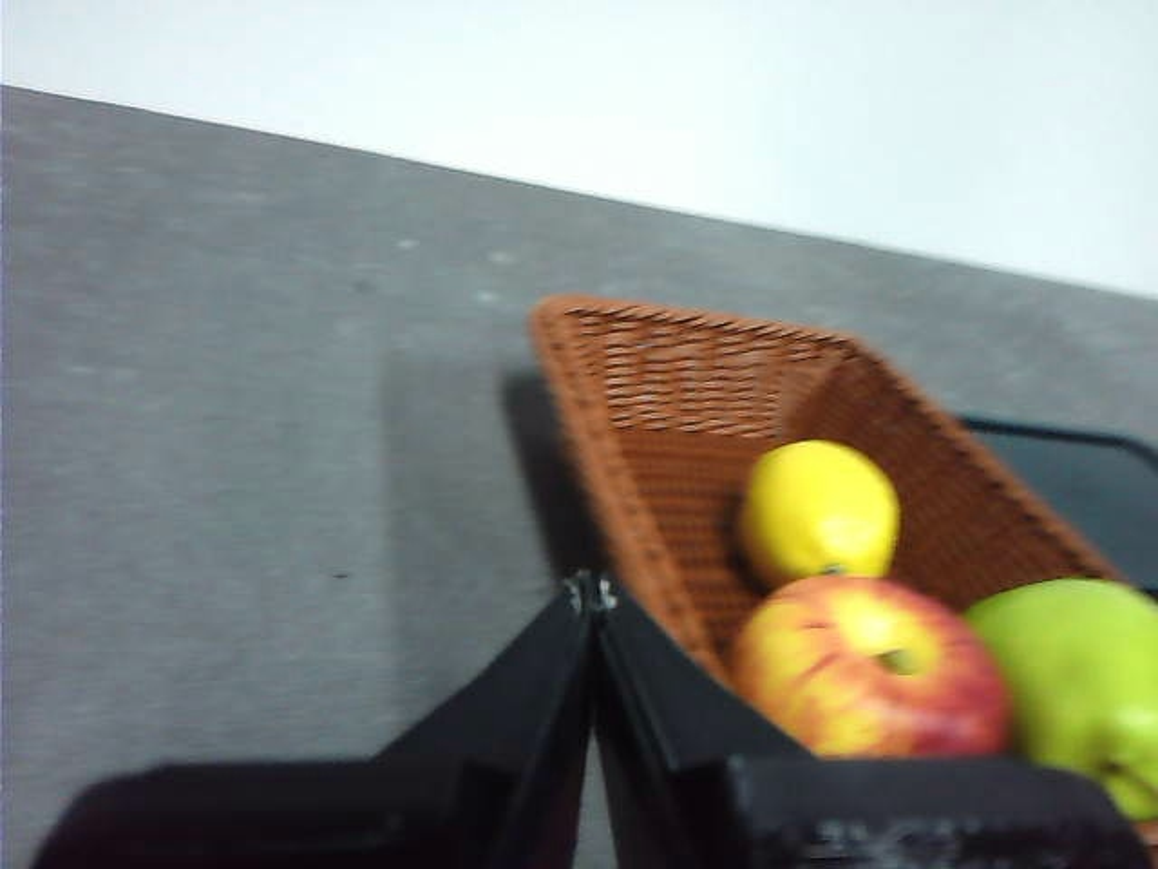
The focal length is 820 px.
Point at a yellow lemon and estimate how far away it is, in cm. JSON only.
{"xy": [816, 513], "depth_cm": 29.8}
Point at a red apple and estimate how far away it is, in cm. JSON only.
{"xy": [871, 668], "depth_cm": 20.9}
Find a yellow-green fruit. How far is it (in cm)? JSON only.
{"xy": [1088, 679], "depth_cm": 22.3}
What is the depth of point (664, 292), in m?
0.609
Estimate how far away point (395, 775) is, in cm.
5.6
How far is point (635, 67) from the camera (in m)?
0.714
